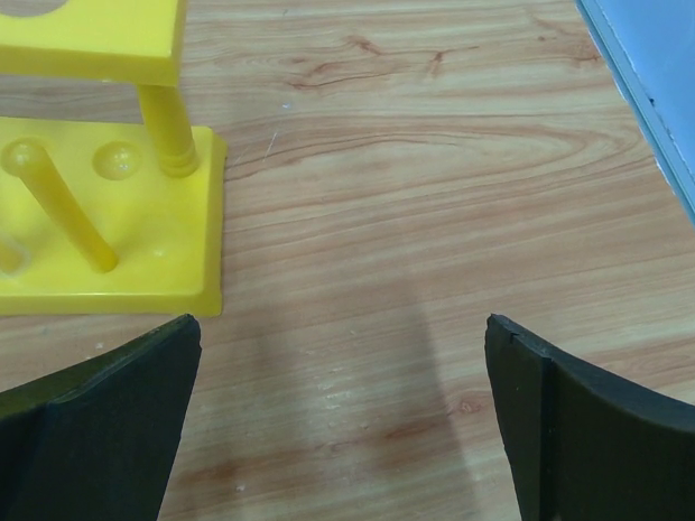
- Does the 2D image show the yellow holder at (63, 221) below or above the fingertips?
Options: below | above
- above
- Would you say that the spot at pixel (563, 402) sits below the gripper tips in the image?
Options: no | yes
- yes
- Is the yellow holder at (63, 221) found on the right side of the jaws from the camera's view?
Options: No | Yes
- No
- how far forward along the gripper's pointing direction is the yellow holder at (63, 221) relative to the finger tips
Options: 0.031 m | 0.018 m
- 0.018 m
